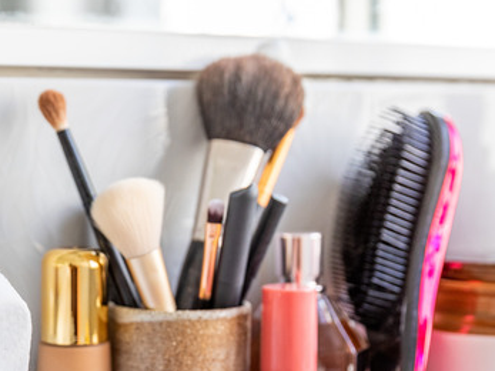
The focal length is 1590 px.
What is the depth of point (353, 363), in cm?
78.2
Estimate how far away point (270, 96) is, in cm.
76.1
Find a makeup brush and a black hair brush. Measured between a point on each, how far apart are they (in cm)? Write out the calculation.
Makeup brush: pixel (237, 137), depth ≈ 77.3 cm
Black hair brush: pixel (397, 251), depth ≈ 79.1 cm
Difference across the image ≈ 9.7 cm
Depth difference = 79.1 - 77.3 = 1.8 cm
Straight-line distance = √(difference across the image² + depth difference²) = √(9.7² + 1.8²) = 9.9 cm
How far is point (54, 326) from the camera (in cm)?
72.4
